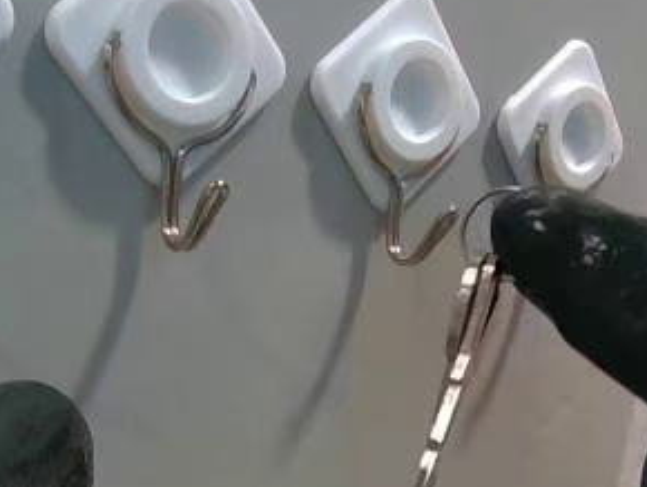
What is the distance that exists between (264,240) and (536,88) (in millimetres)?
92

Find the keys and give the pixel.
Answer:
[458, 374]

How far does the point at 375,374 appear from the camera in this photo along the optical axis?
24.0 cm

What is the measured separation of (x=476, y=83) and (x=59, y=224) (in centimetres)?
11.9

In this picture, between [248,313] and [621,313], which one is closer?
[621,313]

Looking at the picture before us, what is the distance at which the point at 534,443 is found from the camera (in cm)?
28.2

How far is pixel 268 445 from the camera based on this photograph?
222mm

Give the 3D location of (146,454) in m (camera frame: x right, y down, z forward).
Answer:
(-0.040, 0.048, 0.202)

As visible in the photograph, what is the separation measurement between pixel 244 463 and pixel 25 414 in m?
0.137

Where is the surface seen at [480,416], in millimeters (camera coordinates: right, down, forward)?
(47, 51, 265)

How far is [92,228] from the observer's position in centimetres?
18.9

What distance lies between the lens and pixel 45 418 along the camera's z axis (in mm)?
88

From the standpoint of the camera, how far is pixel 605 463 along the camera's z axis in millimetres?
308

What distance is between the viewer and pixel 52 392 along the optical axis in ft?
0.312

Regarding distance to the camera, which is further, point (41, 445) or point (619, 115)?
point (619, 115)

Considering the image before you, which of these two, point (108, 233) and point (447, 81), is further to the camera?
point (447, 81)

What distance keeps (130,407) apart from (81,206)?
0.045 meters

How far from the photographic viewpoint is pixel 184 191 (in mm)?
201
